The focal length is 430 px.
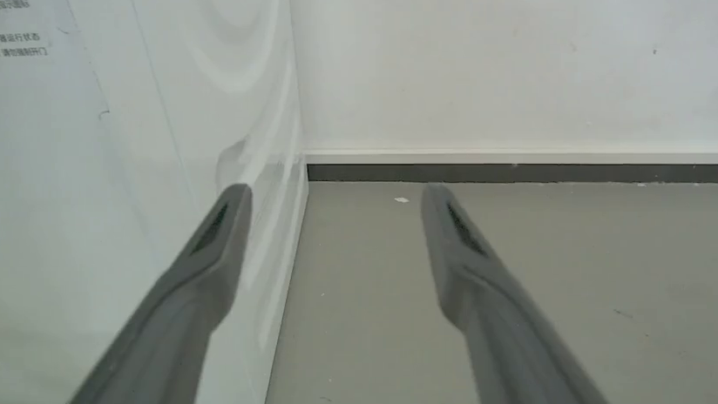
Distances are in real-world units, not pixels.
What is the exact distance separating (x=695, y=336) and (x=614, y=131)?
34.7 centimetres

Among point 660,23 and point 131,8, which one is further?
point 660,23

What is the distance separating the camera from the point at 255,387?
1.463 ft

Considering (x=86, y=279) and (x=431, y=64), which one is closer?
(x=86, y=279)

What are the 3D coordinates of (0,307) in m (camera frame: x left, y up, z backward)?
(0.260, -0.078, -0.291)

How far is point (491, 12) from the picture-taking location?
641mm

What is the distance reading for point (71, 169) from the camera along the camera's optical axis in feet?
0.69

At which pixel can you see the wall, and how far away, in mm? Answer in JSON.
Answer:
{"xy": [335, 124], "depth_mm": 764}

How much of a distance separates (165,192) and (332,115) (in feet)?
1.74

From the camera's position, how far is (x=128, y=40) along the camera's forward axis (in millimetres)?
204

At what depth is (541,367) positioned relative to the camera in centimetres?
6.9

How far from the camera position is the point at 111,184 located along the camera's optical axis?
0.22 metres

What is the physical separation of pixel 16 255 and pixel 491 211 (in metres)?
0.68

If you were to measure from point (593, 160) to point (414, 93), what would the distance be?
1.136 ft

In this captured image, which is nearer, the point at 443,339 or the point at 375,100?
the point at 443,339

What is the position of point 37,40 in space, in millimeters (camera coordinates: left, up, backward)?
(139, 69, -168)

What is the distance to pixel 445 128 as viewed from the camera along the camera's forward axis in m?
0.76

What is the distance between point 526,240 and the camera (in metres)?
0.72
